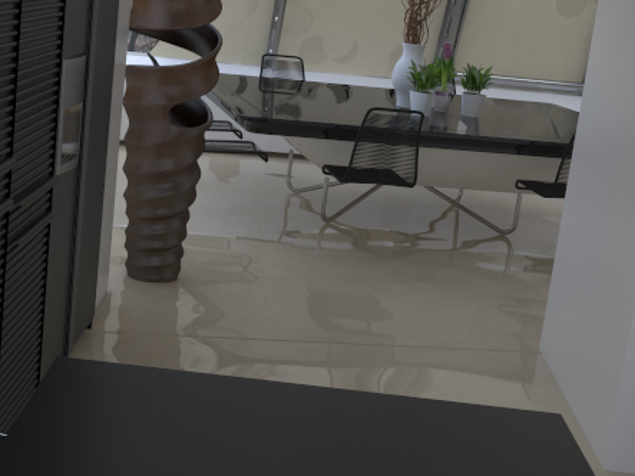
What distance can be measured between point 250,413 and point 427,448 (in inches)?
12.9

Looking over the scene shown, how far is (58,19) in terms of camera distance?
4211 millimetres

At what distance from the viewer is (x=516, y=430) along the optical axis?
2403mm

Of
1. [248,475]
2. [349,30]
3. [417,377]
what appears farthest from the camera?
[349,30]

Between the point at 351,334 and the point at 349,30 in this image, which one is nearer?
the point at 351,334

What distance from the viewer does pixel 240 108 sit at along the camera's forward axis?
7708 millimetres

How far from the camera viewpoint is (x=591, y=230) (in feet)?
17.5

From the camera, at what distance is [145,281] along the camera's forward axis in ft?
21.1

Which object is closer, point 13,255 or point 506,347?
point 13,255

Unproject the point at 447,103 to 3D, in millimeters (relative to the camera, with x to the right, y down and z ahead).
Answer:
(899, -924, 8876)

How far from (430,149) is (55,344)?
3.81 meters

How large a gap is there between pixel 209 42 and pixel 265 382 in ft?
13.6

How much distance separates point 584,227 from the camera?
547 cm

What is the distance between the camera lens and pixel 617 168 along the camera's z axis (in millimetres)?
5024

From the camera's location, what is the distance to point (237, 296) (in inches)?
251

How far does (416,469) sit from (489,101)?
809 cm

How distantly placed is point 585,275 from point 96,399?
3400 mm

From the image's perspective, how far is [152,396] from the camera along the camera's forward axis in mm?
2343

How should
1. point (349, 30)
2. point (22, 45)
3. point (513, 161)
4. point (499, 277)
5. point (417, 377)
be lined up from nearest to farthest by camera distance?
point (22, 45), point (417, 377), point (499, 277), point (513, 161), point (349, 30)

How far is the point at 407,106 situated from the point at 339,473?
6.85 m

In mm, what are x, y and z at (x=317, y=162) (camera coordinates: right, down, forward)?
(-2, -475, 8072)

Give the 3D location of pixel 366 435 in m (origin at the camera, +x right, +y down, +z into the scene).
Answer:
(0.09, 0.35, 2.28)

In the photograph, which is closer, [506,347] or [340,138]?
[506,347]
